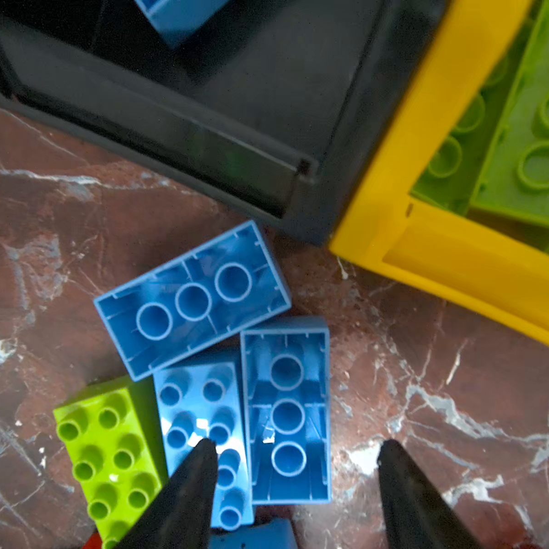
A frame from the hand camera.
Operator: To aim at the blue lego at (x=215, y=290), where should the TCP go, across and up or down? Tell me briefly.
Robot: Translate 0.030 meters left and 0.032 meters up.
Operator: Do I correct left or right to get aligned with the blue brick at (x=200, y=385)? Tell me briefly.
Robot: The blue brick at (x=200, y=385)? left.
Operator: At what distance from the camera does the blue lego at (x=215, y=290) appear? Tell me briefly.
Robot: 0.114 meters or so.
Operator: What is the depth value of the blue brick at (x=200, y=385)? Tell me briefly.
Robot: About 0.118 meters.
